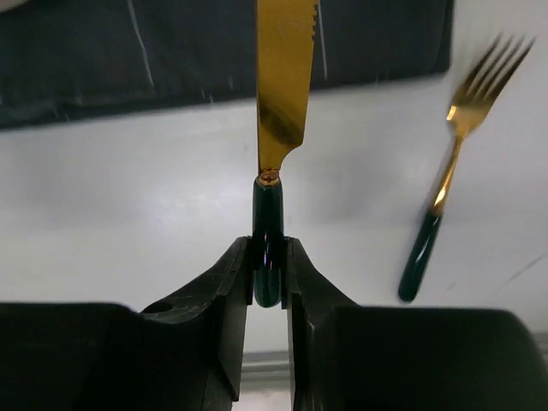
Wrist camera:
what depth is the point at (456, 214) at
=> 24.0 cm
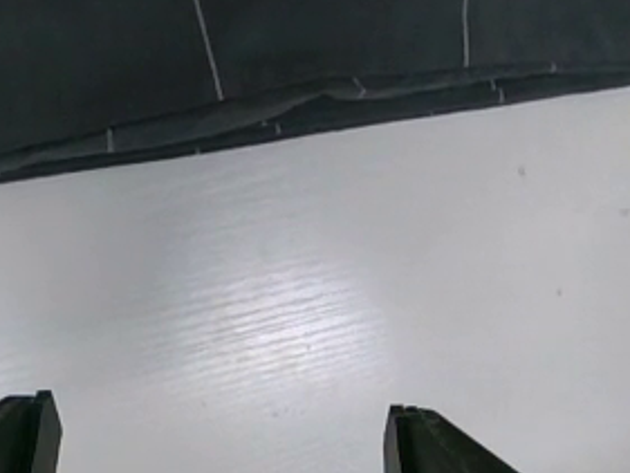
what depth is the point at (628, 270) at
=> 41.8 cm
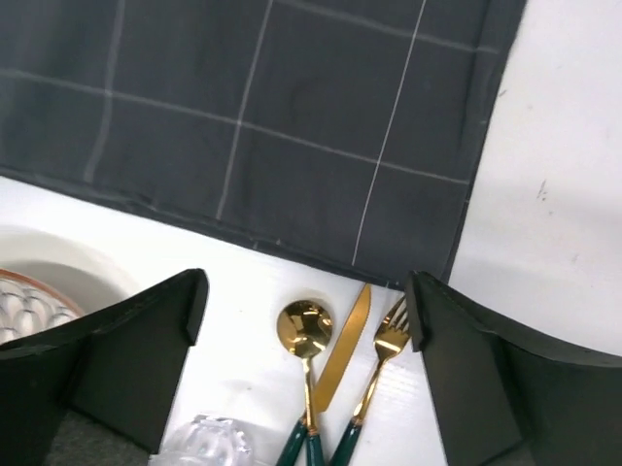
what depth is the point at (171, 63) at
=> 25.6 cm
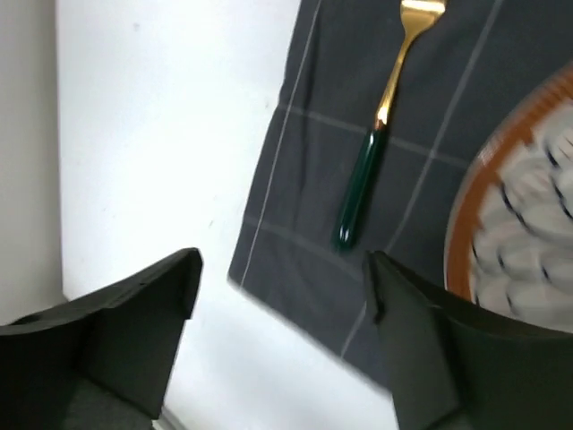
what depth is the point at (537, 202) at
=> 16.1 cm
